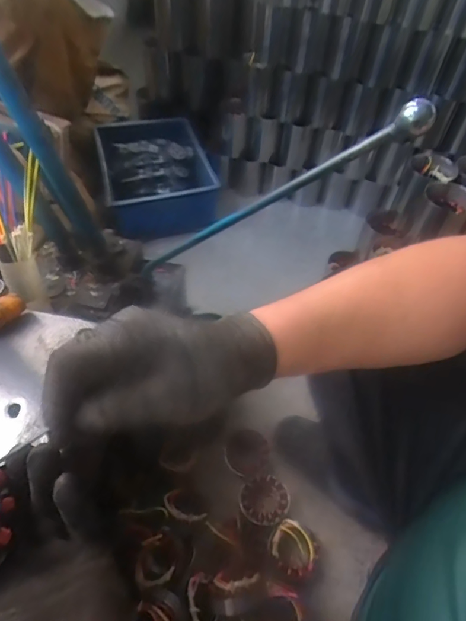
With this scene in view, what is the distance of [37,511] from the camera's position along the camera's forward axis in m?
0.288

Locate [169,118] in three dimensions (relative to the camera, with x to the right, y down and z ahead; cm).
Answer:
(-19.1, -57.6, 129.1)

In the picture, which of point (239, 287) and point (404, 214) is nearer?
point (404, 214)

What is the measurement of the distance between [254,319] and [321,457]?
0.565 m

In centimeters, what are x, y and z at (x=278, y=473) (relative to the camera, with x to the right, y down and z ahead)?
(8.5, 30.4, 80.2)

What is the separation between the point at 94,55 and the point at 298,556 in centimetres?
112.9

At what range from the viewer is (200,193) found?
111.4cm

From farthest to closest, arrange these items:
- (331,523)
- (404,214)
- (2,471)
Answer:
(404,214) > (331,523) > (2,471)

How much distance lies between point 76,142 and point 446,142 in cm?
96.3

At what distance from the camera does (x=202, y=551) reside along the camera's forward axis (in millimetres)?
699

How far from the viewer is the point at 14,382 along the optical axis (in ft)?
1.464

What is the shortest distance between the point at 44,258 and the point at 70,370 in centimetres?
48.0

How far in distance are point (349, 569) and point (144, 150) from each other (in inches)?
43.83

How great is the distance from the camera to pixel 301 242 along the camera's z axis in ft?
3.965

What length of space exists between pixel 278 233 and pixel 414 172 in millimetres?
423

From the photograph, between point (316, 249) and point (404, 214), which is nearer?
point (404, 214)

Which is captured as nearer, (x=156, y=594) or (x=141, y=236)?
(x=156, y=594)

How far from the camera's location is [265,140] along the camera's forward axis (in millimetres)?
1157

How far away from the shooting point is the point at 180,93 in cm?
127.6

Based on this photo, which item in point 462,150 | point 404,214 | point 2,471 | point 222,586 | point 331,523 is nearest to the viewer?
point 2,471

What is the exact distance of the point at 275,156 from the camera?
3.936ft

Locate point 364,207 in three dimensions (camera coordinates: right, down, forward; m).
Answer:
(0.408, -0.321, 1.338)

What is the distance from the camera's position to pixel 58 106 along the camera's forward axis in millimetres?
1030
